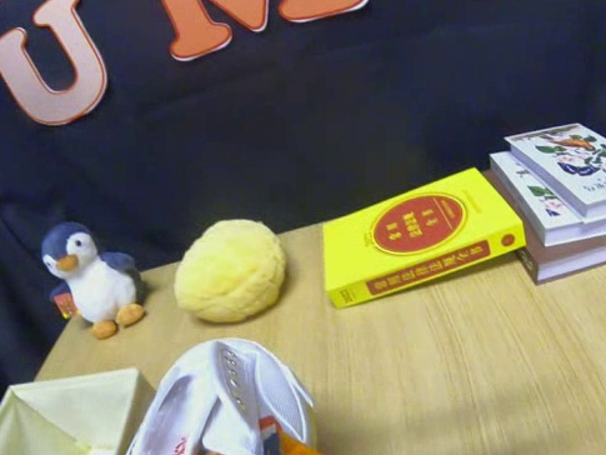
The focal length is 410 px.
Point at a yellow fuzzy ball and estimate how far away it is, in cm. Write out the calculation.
Pixel: (230, 271)
Edge pixels: (175, 271), (286, 271)
Span in pixels = 286 - 175 = 111 px
True span ~ 15.3 cm
Distance = focal length * true span / span in pixels = 410 * 15.3 / 111 = 56.5 cm
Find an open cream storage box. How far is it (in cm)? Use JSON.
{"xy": [23, 441], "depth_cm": 34.2}
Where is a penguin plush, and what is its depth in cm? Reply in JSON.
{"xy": [98, 280], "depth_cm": 65.6}
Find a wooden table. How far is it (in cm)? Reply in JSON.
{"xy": [572, 429], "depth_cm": 26.1}
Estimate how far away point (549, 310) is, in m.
0.382
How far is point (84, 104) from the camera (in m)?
0.721
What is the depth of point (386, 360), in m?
0.429
